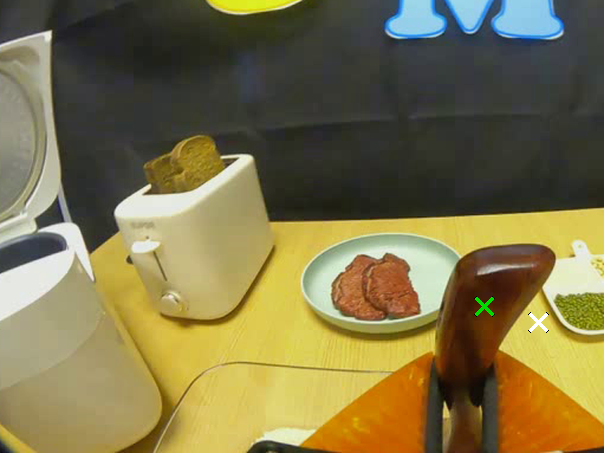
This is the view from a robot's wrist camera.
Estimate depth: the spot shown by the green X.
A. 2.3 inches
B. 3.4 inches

B.

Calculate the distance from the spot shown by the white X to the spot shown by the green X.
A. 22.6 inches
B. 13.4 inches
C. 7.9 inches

B.

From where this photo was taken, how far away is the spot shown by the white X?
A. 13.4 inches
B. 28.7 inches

A.

